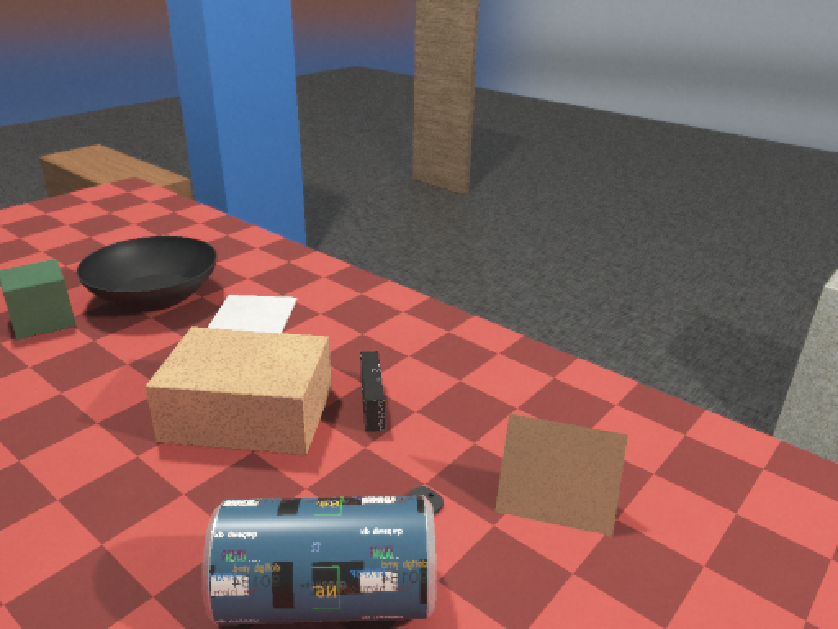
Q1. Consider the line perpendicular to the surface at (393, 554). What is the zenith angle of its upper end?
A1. About 40°

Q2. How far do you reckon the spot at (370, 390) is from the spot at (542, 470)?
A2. About 15 cm

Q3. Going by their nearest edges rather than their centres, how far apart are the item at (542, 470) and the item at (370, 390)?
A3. About 10 cm

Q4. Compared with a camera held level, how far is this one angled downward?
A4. About 29°

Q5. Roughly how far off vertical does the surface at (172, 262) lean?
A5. About 46°

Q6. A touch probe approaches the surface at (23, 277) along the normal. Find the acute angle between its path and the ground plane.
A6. About 89°

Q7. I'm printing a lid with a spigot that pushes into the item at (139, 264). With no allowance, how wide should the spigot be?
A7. About 13 cm

